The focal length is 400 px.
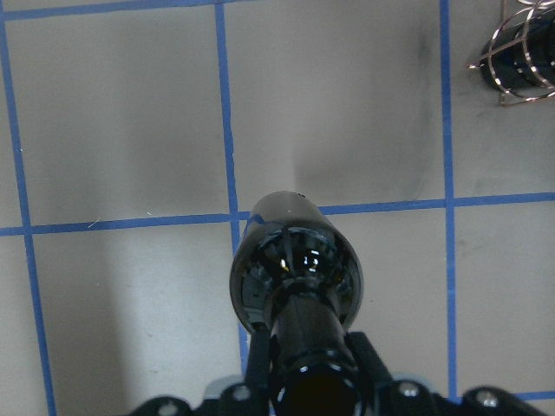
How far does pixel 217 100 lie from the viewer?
443 mm

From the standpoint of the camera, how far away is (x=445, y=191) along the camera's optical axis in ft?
1.479

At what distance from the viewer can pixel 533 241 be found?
0.456m

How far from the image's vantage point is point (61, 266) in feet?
1.529

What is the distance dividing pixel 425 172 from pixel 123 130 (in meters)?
0.341

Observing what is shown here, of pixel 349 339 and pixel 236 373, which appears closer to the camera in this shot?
pixel 349 339

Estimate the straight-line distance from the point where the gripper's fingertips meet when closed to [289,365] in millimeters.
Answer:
42

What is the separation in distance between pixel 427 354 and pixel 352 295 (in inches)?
12.82

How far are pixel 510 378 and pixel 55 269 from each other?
551 mm

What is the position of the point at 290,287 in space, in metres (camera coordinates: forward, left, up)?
(0.181, -0.004, -0.037)

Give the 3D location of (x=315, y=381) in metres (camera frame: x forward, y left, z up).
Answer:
(0.117, -0.009, -0.051)

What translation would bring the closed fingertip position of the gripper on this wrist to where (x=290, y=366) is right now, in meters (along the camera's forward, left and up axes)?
(-0.040, 0.008, 0.012)

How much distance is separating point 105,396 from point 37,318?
124 mm

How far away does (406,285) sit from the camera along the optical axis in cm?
46.3

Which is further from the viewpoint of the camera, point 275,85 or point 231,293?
point 275,85

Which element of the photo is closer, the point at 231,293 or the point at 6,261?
the point at 231,293

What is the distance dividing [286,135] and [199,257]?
17.1cm

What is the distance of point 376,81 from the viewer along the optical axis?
0.439 meters

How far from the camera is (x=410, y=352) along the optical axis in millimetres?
471

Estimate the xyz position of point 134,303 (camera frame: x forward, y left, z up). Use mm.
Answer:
(470, 173, -115)

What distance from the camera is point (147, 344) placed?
0.475m

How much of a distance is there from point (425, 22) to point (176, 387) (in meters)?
0.505

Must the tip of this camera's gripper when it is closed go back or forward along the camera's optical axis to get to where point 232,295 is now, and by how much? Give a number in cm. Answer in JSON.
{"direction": "forward", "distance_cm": 5.1}

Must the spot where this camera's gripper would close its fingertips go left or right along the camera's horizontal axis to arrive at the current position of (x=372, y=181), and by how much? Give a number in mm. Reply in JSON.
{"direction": "right", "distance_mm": 90}

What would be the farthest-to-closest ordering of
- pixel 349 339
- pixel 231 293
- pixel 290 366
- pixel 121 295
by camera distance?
pixel 121 295 → pixel 231 293 → pixel 349 339 → pixel 290 366

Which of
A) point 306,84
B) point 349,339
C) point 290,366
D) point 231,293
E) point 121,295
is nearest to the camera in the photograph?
point 290,366

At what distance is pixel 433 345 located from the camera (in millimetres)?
470
